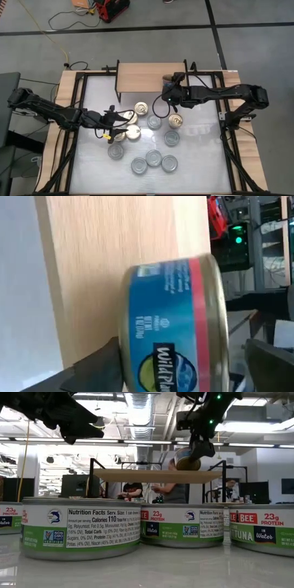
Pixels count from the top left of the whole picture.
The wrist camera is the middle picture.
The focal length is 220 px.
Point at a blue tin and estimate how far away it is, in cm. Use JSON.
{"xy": [174, 328], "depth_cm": 9.0}
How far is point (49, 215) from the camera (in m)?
0.112
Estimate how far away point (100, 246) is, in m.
0.135
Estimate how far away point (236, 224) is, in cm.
206.4
